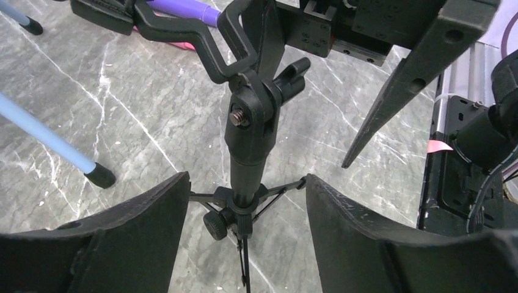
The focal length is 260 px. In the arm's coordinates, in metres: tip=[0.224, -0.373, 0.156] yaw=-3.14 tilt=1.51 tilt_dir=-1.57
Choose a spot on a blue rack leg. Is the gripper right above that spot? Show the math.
Blue rack leg: pixel (43, 137)
Where the gripper would land: (247, 179)
Offset right in the image ~ -0.174 m
Offset up in the image ~ 0.063 m
Image right, in the arm's axes = (cos(yaw), sin(yaw)) = (cos(-3.14), sin(-3.14)) = (-1.000, -0.002)
Image up, in the arm's axes = (-sin(yaw), cos(yaw)) = (0.002, -1.000)
Move = offset right * image right + offset up * image up = -0.174 * (-1.000, -0.002) + 0.063 * (0.002, -1.000) = (0.174, -0.063) m
Target = tip + move = (0.224, -0.373) + (0.174, -0.063) = (0.398, -0.436) m
Distance to move = sqrt(0.174**2 + (-0.063)**2) = 0.185 m
Lined up (within 0.02 m)? 0.185 >= 0.02, so no
